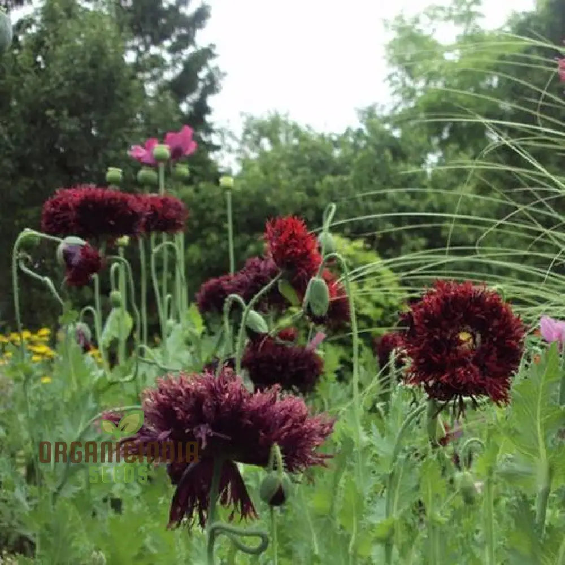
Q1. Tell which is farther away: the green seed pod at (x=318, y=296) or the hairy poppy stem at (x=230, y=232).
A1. When the green seed pod at (x=318, y=296) and the hairy poppy stem at (x=230, y=232) are compared by camera distance, the farther is the hairy poppy stem.

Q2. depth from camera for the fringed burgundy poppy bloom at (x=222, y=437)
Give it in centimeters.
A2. The z-distance from the camera to the fringed burgundy poppy bloom at (x=222, y=437) is 70.6 cm.

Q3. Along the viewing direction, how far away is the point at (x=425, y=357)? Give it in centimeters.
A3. The point at (x=425, y=357) appears at a camera distance of 74.3 cm.

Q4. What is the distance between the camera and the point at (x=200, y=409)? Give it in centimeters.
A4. The camera's distance to the point at (x=200, y=409) comes out to 71.2 cm.

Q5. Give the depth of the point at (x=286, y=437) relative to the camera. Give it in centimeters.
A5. The point at (x=286, y=437) has a depth from the camera of 72.4 cm.

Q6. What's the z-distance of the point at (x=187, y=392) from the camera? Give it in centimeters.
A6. Relative to the camera, the point at (x=187, y=392) sits at a depth of 71.7 cm.

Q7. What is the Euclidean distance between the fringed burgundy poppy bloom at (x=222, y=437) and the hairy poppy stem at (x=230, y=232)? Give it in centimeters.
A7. The 3D distance between the fringed burgundy poppy bloom at (x=222, y=437) and the hairy poppy stem at (x=230, y=232) comes to 70.8 cm.

